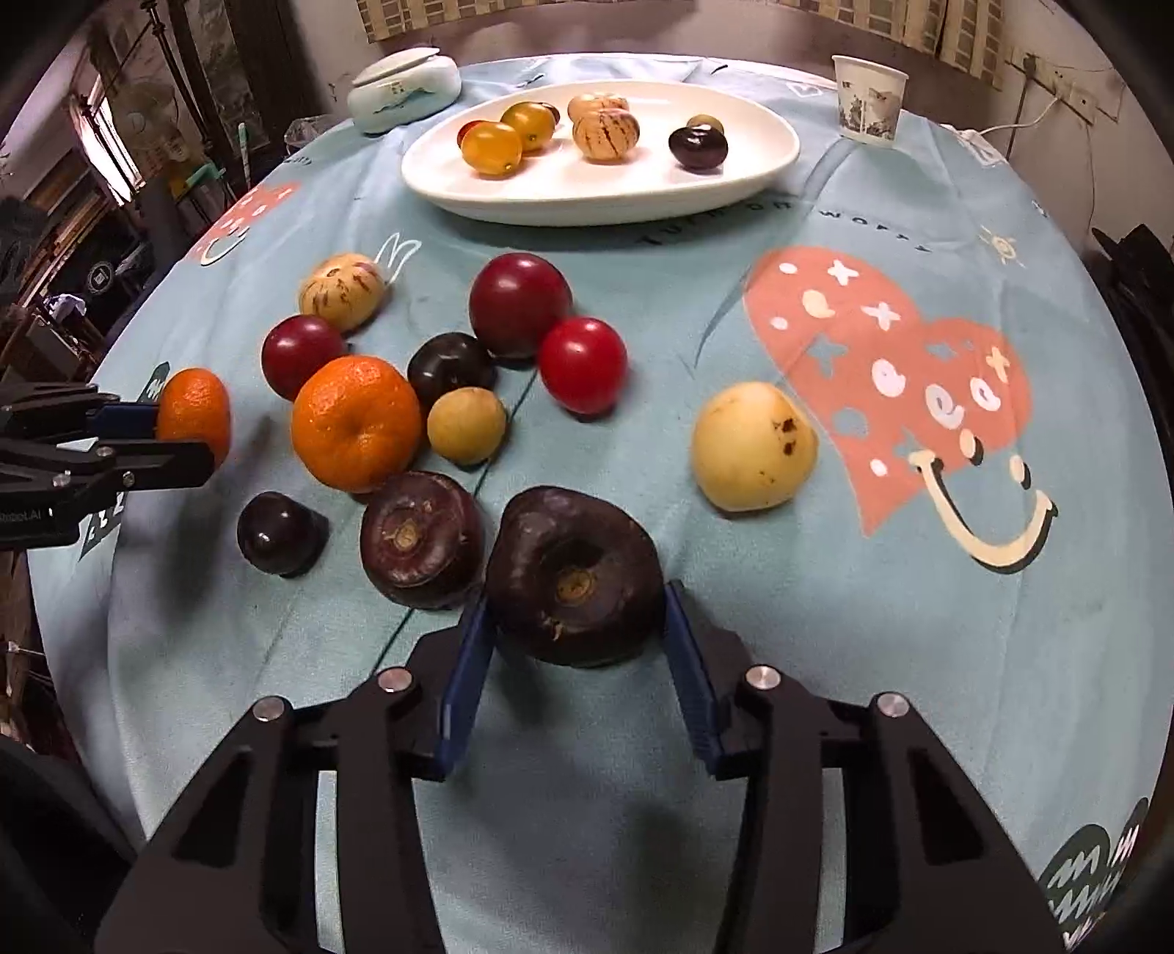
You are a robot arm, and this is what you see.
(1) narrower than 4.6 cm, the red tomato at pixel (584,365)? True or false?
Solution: True.
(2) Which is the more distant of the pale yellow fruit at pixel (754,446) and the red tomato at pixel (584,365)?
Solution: red tomato
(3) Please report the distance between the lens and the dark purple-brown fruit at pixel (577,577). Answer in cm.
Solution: 11.1
